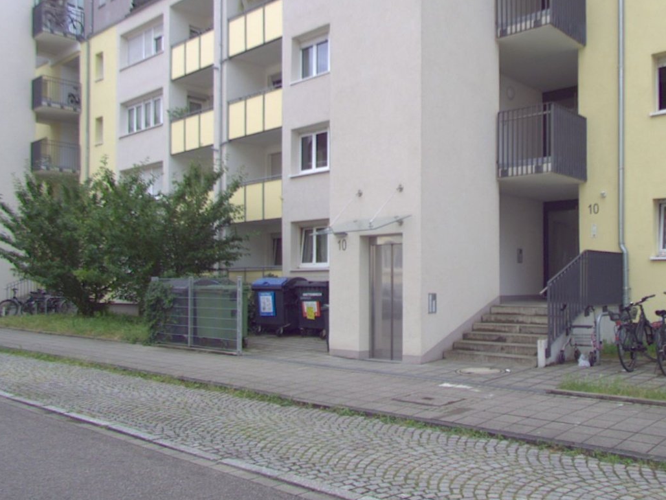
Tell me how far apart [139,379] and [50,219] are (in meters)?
12.9

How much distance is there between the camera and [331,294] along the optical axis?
15.3 metres

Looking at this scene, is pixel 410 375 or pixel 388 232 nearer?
pixel 410 375

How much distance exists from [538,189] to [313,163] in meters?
7.82

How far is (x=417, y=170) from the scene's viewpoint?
1109 centimetres

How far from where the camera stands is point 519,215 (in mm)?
15392

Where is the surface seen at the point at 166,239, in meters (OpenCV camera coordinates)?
(-4.53, -0.28, 18.39)

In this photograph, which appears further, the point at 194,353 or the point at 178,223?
the point at 178,223

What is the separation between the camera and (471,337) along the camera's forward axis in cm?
1162

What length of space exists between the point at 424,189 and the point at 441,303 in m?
1.99

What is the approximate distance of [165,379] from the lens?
10.7m

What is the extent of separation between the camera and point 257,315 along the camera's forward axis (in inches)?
649

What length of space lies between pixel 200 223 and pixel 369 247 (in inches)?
318

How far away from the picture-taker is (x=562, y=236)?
1717cm

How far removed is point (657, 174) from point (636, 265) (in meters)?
1.74

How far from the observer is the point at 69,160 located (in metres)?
32.7

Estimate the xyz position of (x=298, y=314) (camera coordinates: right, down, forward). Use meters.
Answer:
(-0.80, 1.52, 15.86)

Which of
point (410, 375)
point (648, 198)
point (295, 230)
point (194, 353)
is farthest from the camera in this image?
point (295, 230)

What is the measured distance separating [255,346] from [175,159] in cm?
1282

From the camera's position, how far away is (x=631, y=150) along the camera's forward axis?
40.3 ft

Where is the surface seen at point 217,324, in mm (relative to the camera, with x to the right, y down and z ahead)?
(-2358, 1505, 13619)

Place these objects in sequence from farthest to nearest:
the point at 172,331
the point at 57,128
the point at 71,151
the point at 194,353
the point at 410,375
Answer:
the point at 57,128, the point at 71,151, the point at 172,331, the point at 194,353, the point at 410,375
